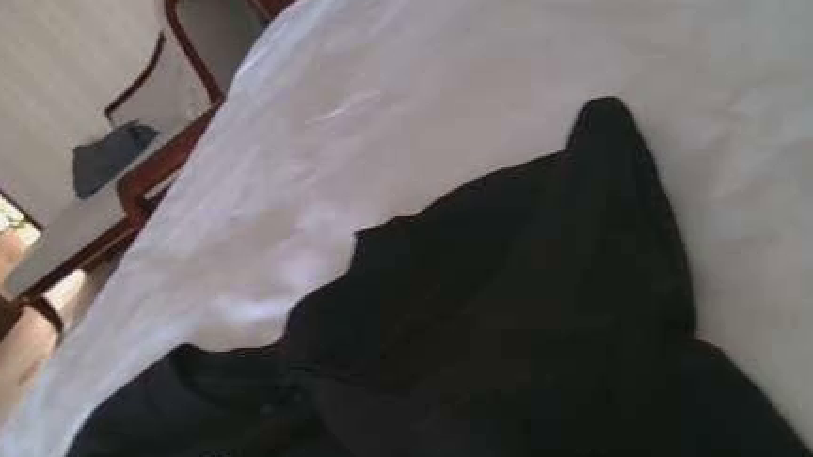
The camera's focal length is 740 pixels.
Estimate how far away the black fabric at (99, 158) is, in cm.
364.3
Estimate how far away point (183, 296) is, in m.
0.558
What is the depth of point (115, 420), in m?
0.457
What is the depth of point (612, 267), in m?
0.265
